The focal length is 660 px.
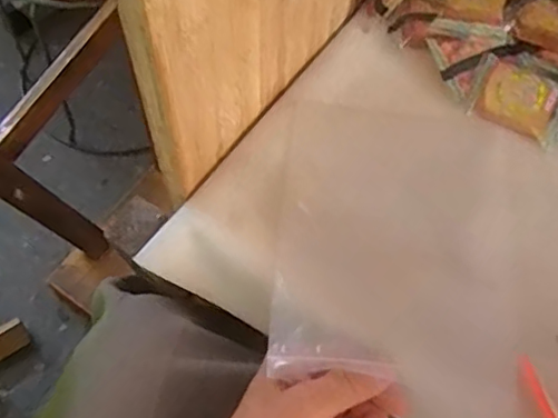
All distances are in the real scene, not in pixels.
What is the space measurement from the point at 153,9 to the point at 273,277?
6.86 inches

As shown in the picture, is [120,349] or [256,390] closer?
[256,390]

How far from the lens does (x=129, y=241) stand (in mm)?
470

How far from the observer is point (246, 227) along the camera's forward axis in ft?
1.34

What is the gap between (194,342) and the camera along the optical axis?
420 mm

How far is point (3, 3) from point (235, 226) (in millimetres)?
803

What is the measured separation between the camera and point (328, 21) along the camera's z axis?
488mm

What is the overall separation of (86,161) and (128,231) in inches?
22.69

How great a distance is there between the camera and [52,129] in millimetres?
967

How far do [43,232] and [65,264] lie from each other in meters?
0.09

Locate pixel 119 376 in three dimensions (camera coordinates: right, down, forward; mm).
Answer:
(-95, 100, 389)

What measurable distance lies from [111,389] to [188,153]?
149mm

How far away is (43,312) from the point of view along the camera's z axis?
87.7 centimetres

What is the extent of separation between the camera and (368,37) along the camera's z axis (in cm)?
49.6

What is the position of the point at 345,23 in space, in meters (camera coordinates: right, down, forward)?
(0.052, -0.146, 0.519)

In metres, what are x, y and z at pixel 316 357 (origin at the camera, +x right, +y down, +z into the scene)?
(0.021, 0.083, 0.368)

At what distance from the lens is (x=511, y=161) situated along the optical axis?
1.473ft

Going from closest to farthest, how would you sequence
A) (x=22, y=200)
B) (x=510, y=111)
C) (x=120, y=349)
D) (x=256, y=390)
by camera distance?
(x=256, y=390) → (x=120, y=349) → (x=510, y=111) → (x=22, y=200)

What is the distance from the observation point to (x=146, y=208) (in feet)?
1.54

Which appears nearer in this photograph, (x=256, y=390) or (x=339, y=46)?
(x=256, y=390)

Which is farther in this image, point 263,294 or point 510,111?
point 510,111

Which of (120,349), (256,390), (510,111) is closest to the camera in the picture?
(256,390)

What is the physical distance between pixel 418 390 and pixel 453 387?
0.064 feet
